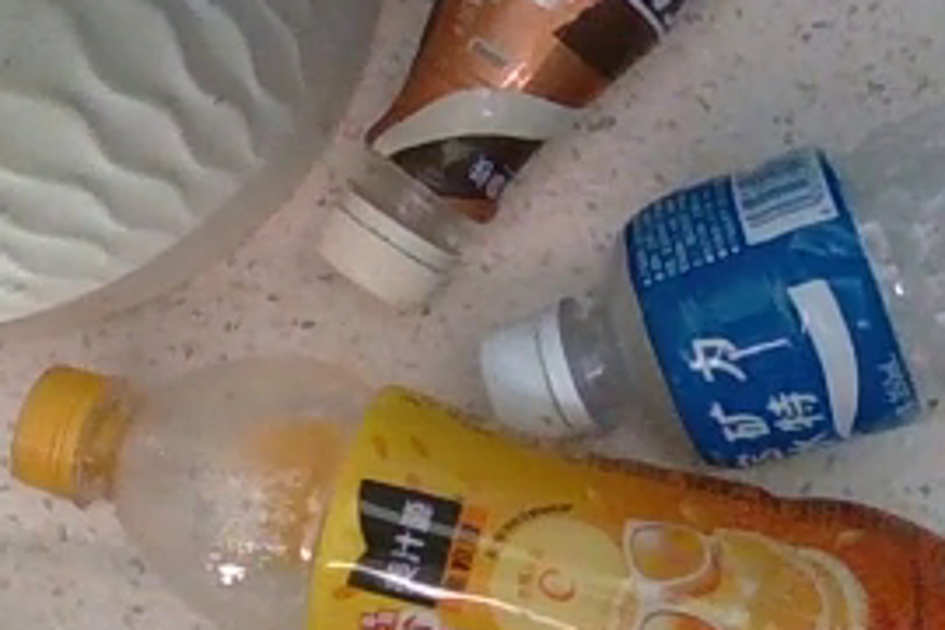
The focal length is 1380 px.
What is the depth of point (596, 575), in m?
0.27
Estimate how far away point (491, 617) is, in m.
0.28
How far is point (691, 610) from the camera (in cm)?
26.6
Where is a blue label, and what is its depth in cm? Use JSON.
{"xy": [747, 264], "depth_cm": 28.1}
